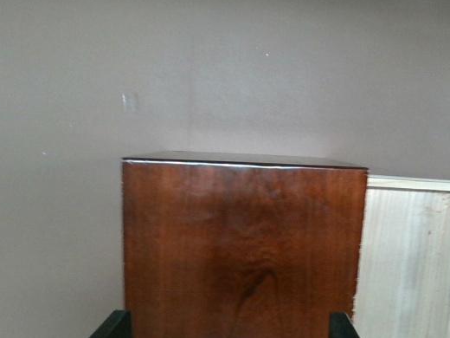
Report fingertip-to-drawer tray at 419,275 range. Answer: 40 cm
